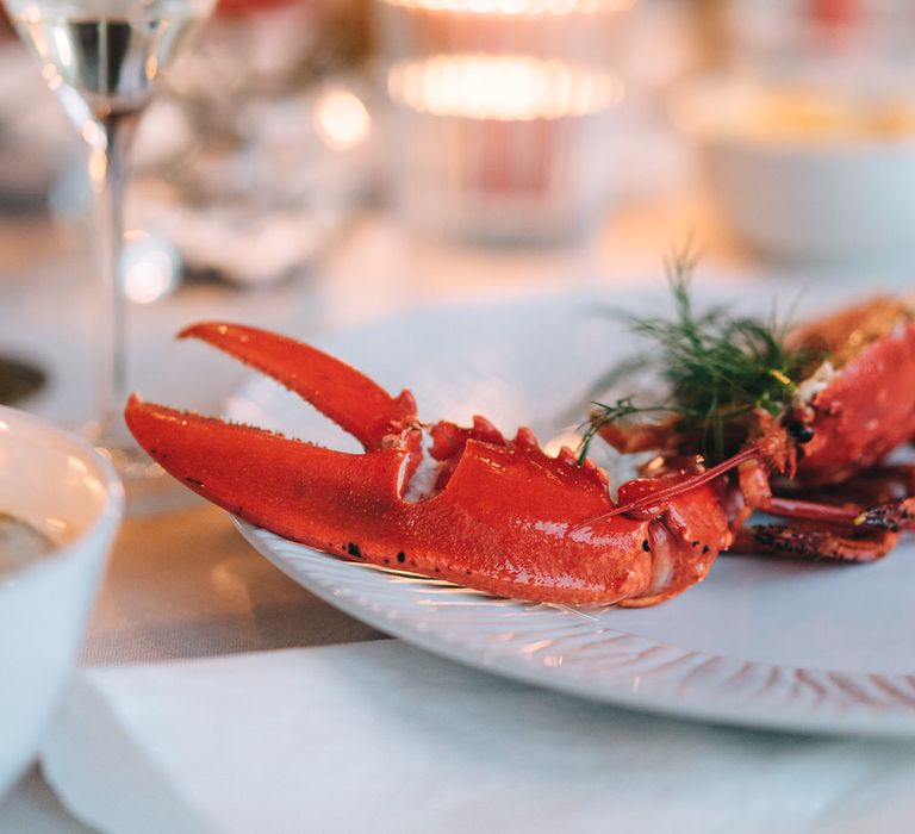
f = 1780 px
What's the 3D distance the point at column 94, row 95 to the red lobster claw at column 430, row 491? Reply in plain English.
Going straight from the point at column 94, row 95 to the red lobster claw at column 430, row 491 covers 5.7 in.

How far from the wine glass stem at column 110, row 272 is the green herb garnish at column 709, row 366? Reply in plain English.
As the crow flies, the green herb garnish at column 709, row 366 to the wine glass stem at column 110, row 272 is 6.3 in.

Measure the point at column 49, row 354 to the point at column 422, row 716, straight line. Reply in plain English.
A straight line from the point at column 49, row 354 to the point at column 422, row 716 would be 9.4 in long.

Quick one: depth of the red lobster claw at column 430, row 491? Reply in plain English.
From where the picture was taken, the red lobster claw at column 430, row 491 is about 14.9 in away.

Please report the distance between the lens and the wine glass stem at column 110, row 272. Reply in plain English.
Seen from the camera, the wine glass stem at column 110, row 272 lies at a depth of 18.7 in.

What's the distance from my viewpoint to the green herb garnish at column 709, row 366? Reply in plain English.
From the viewpoint of this photo, the green herb garnish at column 709, row 366 is 17.2 in away.

